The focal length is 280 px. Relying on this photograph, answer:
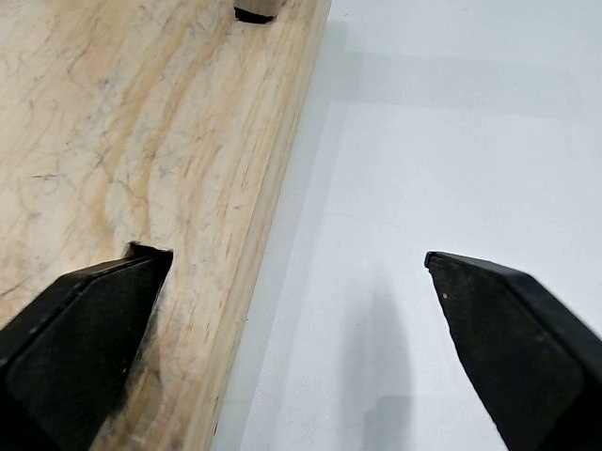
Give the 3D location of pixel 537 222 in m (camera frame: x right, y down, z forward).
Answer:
(0.118, -0.011, 0.141)

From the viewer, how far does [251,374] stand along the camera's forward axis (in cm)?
11.6

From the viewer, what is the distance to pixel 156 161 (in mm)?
102

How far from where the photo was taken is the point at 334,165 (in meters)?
0.154

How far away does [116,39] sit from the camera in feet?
0.390

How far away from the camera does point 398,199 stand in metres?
0.147

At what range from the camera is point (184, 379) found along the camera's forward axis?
78 millimetres

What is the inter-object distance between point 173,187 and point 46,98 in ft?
0.216

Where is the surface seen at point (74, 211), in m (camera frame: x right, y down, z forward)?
(-0.074, -0.011, 0.095)

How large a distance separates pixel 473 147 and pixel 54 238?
0.194 m

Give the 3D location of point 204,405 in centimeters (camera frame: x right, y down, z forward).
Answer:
(-2.6, 4.5, 8.0)

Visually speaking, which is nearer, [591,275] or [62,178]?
[62,178]

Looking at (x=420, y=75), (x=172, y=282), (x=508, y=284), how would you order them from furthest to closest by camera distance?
(x=420, y=75), (x=172, y=282), (x=508, y=284)

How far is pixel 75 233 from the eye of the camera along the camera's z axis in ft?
0.304

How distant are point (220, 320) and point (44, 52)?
0.443ft

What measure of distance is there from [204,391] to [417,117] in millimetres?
171

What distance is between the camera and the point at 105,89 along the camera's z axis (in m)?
0.110

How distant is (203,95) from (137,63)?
1.24 inches

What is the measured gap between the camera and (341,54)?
18.2 centimetres

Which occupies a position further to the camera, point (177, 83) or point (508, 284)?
point (177, 83)

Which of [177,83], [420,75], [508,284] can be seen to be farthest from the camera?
[420,75]

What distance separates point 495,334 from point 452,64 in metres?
0.182

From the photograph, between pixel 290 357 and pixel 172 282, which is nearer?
pixel 172 282
